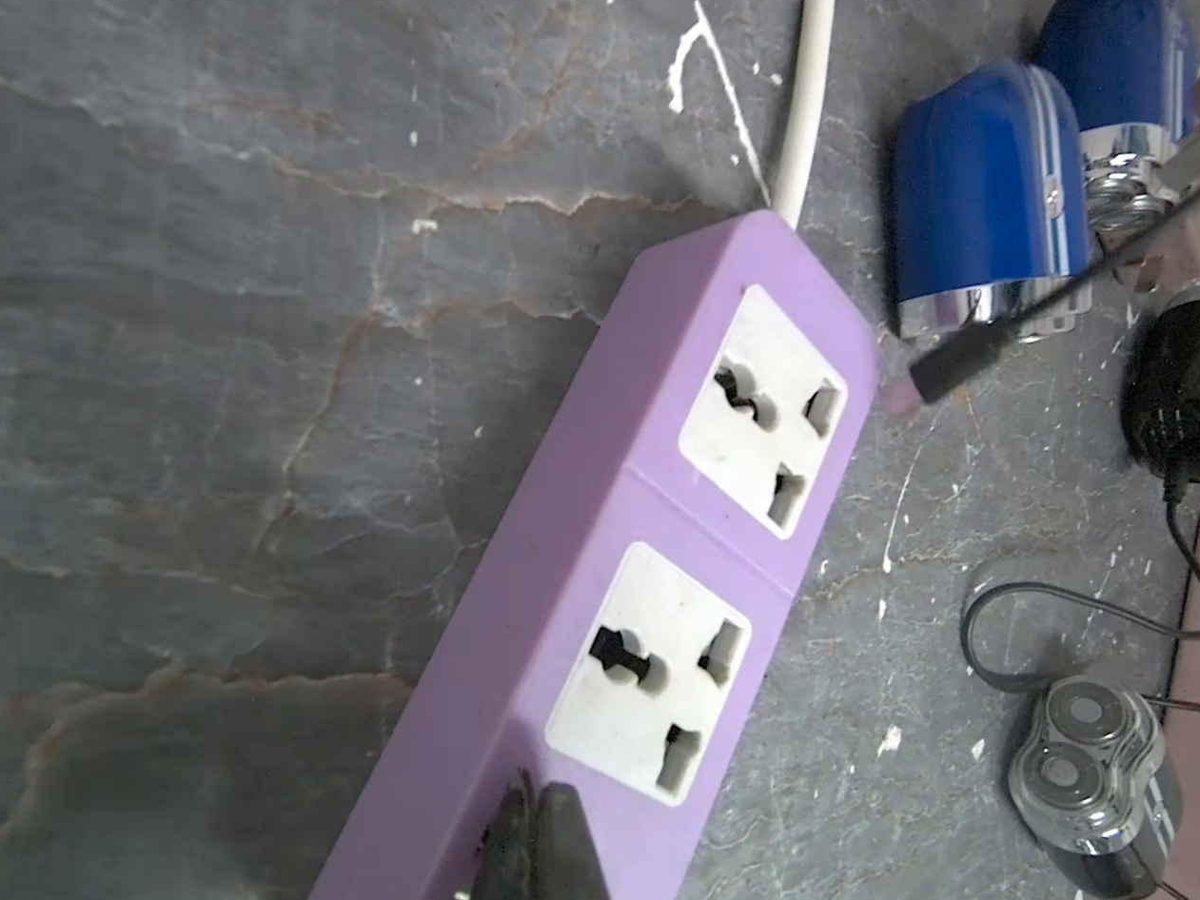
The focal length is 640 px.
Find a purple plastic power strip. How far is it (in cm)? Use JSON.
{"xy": [612, 485], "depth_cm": 10.2}
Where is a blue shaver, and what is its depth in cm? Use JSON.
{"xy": [993, 236], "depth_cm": 16.3}
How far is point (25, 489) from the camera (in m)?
0.091
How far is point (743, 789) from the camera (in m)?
0.164
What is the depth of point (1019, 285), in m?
0.166
